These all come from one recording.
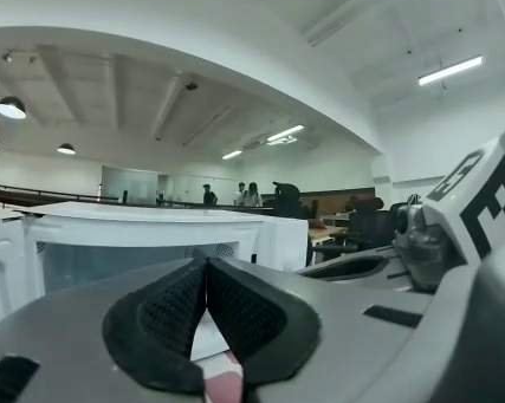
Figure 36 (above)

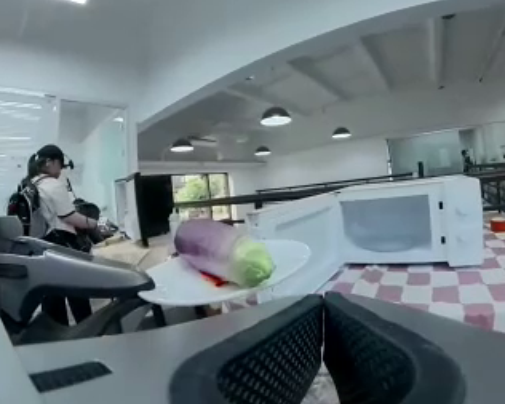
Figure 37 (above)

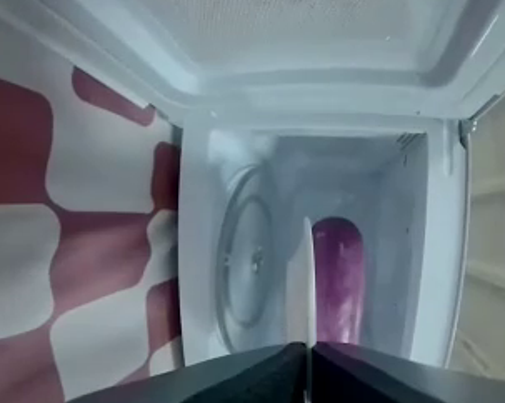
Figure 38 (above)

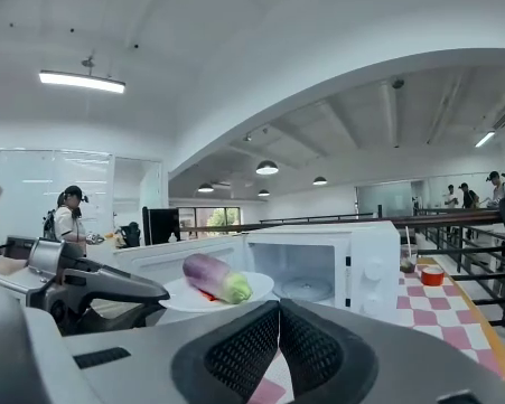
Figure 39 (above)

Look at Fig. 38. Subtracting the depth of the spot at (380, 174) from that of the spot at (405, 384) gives -12.8 inches.
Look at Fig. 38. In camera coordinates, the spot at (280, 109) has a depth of 7.0 inches.
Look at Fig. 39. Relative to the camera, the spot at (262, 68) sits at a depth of 69.6 inches.
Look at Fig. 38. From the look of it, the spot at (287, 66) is 5.4 inches from the camera.
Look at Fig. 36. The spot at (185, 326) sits 3.5 inches from the camera.
